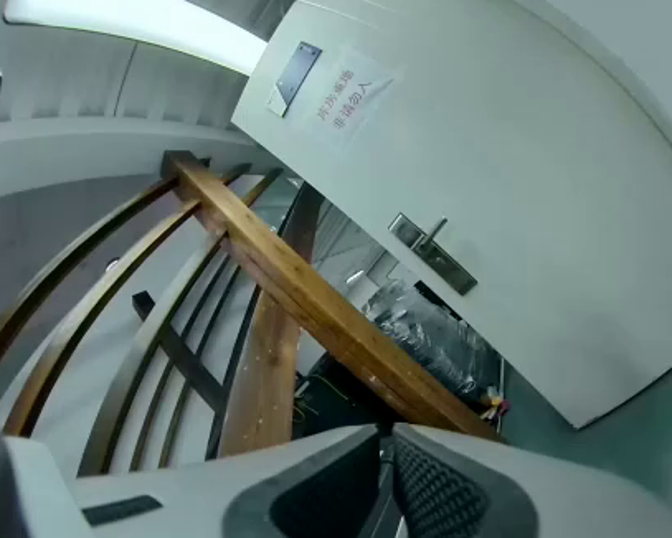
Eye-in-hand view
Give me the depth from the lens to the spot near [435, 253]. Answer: Close to 77.0 centimeters.
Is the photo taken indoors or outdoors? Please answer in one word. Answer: Indoors
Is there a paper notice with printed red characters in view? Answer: Yes, there is.
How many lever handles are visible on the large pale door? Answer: There is one lever handle visible on the door.
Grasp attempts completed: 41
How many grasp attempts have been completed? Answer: A total of 41 grasp attempts have been completed.
